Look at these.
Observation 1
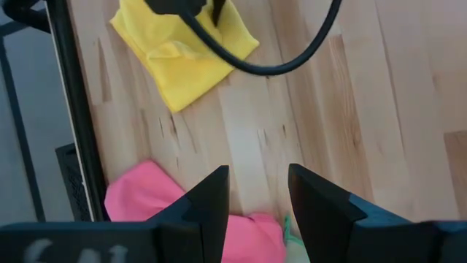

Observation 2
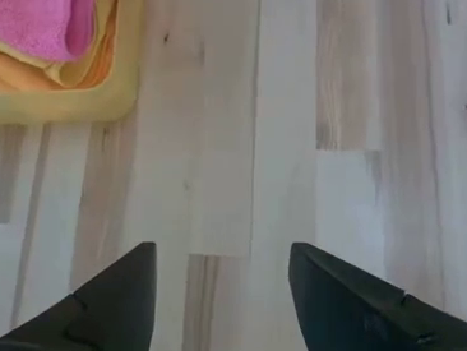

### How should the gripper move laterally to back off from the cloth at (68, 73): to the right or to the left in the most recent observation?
right

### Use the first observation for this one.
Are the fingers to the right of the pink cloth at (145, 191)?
yes

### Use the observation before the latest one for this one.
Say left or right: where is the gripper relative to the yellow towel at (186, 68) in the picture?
right

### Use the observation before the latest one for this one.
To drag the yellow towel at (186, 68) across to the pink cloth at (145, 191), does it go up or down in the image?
down

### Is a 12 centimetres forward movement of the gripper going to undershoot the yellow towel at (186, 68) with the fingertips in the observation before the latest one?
yes

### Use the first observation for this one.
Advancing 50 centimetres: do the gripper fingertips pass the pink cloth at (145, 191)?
yes

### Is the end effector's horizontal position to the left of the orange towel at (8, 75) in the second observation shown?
no

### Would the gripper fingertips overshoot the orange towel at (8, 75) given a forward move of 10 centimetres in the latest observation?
no

